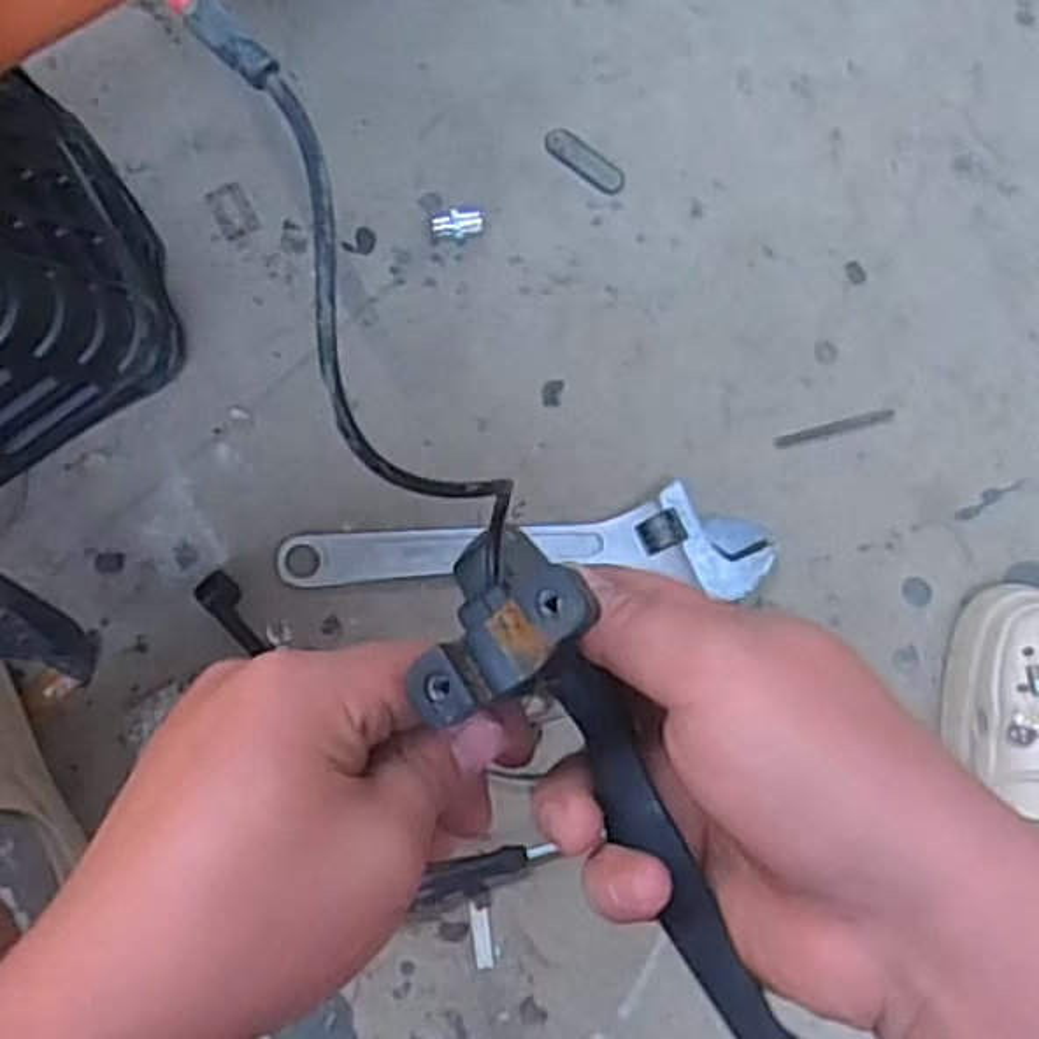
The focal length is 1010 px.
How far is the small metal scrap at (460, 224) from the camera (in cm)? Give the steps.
Edge pixels: (430, 224), (484, 224)
Actual size across the view ≈ 4.1 cm
Apparent size = 484 - 430 = 54 px
Depth = focal length × actual size / apparent size = 1010 × 4.1 / 54 = 76.7 cm
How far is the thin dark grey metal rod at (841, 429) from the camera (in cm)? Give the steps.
Edge pixels: (774, 444), (894, 412)
Actual size across the view ≈ 9.4 cm
Apparent size = √((894 - 774)² + (444 - 412)²) = 124 px
Depth = focal length × actual size / apparent size = 1010 × 9.4 / 124 = 76.6 cm
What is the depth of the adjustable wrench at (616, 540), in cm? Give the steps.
Edge pixels: (283, 540), (774, 556)
Actual size across the view ≈ 36.0 cm
Apparent size = √((774 - 283)² + (556 - 540)²) = 491 px
Depth = focal length × actual size / apparent size = 1010 × 36.0 / 491 = 74.1 cm
